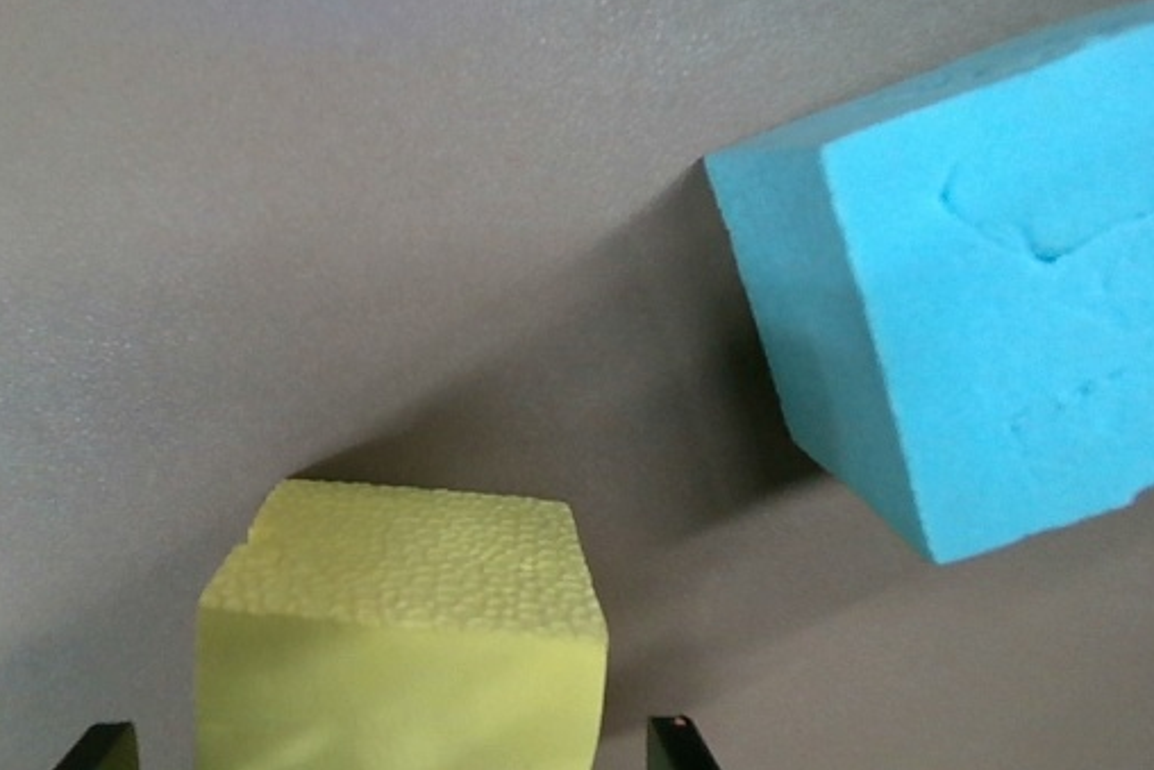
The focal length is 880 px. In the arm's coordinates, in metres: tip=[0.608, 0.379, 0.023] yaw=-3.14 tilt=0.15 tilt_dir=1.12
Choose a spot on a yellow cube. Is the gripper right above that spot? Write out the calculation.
Yellow cube: pixel (398, 739)
Where the gripper would land: (395, 732)
Error right in the image ≈ 0.005 m
Error up in the image ≈ 0.022 m
Image right, in the arm's axes = (cos(yaw), sin(yaw)) = (cos(-3.14), sin(-3.14)) = (-1.000, -0.002)
Image up, in the arm's axes = (-sin(yaw), cos(yaw)) = (0.002, -1.000)
Move = error right × image right + error up × image up = 0.005 × (-1.000, -0.002) + 0.022 × (0.002, -1.000) = (-0.005, -0.022) m
New position = tip + move = (0.608, 0.379) + (-0.005, -0.022) = (0.603, 0.357) m
Length of the move = √((-0.005)² + (-0.022)²) = 0.023 m
Lined up (within 0.02 m)? 0.023 ≥ 0.02, so no
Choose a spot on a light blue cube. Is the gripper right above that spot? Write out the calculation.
Light blue cube: pixel (971, 296)
Where the gripper would land: (395, 732)
Error right in the image ≈ 0.077 m
Error up in the image ≈ 0.085 m
Image right, in the arm's axes = (cos(yaw), sin(yaw)) = (cos(-3.14), sin(-3.14)) = (-1.000, -0.002)
Image up, in the arm's axes = (-sin(yaw), cos(yaw)) = (0.002, -1.000)
Move = error right × image right + error up × image up = 0.077 × (-1.000, -0.002) + 0.085 × (0.002, -1.000) = (-0.077, -0.085) m
New position = tip + move = (0.608, 0.379) + (-0.077, -0.085) = (0.531, 0.294) m
Length of the move = √((-0.077)² + (-0.085)²) = 0.115 m
Lined up (within 0.02 m)? 0.115 ≥ 0.02, so no
